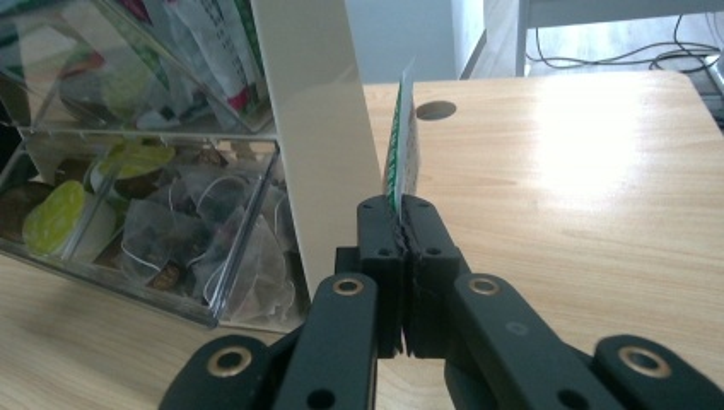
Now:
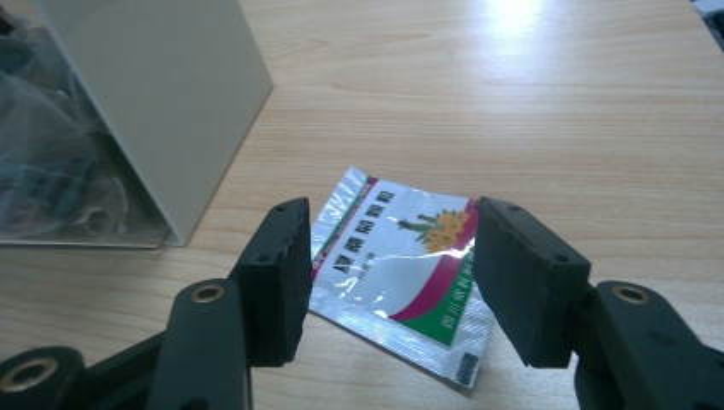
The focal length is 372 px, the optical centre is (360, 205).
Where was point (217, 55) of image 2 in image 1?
[360, 194]
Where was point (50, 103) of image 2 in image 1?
[269, 232]
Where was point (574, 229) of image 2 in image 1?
hidden
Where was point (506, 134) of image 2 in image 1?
[583, 281]
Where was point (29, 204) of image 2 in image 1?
[252, 300]
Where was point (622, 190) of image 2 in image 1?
[688, 349]
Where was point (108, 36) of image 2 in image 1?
[311, 194]
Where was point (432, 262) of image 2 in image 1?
hidden
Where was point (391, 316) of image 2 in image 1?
out of view
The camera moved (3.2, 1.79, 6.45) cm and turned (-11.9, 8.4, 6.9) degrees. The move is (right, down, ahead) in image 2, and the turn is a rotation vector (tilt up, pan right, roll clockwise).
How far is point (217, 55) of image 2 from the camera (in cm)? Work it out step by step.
Same point in image 1: (360, 194)
Lens distortion: small
With the camera's turn undone = (360, 194) rotated by (11.9, -8.4, -6.9) degrees = (298, 118)
Parallax in x = 298 - 217 = 81 px
Pixels from centre = 298 - 360 = -62 px
Depth = (focal length * move right - pixels from centre * move ahead) / parallax = (372 * 3.2 - (-62) * 6.45) / 81 = (1190.4 - (-399.9)) / 81 = 1590.3 / 81 = 19.6 cm
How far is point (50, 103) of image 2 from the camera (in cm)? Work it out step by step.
Same point in image 1: (269, 232)
Lens distortion: small
With the camera's turn undone = (269, 232) rotated by (11.9, -8.4, -6.9) degrees = (208, 169)
Parallax in x = 208 - 50 = 158 px
Pixels from centre = 208 - 360 = -152 px
Depth = (focal length * move right - pixels from centre * move ahead) / parallax = (372 * 3.2 - (-152) * 6.45) / 158 = (1190.4 - (-980.4)) / 158 = 2170.8 / 158 = 13.7 cm
